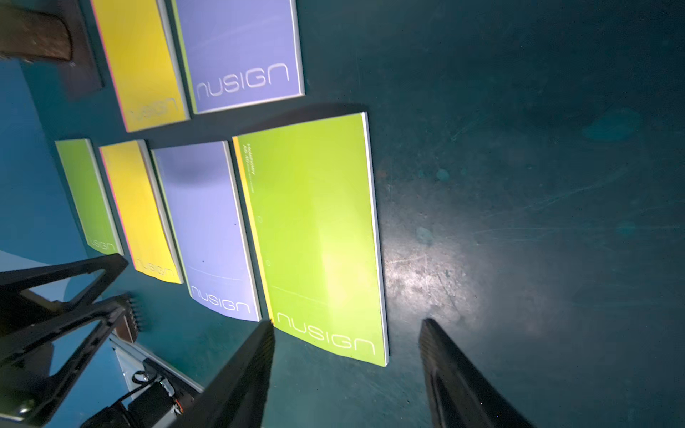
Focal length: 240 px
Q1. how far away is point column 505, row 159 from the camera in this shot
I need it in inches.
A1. I'd say 6.0 inches.

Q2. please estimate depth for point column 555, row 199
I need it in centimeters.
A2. It's 14.5 centimeters away.

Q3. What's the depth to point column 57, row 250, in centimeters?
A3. Looks like 56.0 centimeters.

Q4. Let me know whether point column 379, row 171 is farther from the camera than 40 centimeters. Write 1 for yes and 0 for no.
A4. 0

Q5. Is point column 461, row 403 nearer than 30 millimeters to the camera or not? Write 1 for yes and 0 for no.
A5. 0

